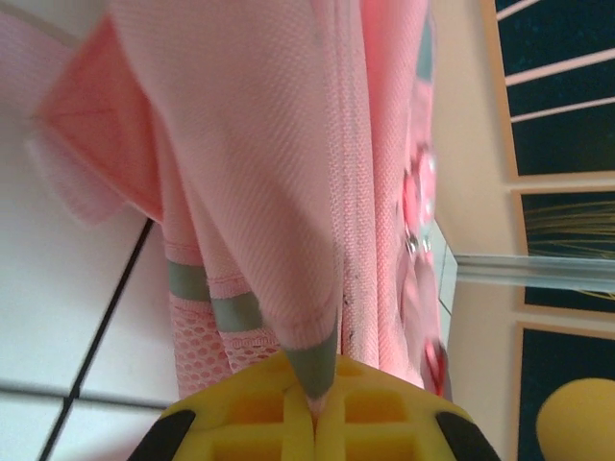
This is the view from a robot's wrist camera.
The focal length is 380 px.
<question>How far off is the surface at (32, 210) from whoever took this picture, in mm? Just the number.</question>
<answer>135</answer>
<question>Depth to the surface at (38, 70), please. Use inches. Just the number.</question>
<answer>5.4</answer>
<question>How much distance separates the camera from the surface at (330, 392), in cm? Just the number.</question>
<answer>6.8</answer>
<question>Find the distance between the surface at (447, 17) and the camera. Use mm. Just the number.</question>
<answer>318</answer>
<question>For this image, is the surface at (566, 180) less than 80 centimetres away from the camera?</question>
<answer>yes</answer>
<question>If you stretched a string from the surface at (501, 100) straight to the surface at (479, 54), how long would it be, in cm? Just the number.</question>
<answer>6.4</answer>
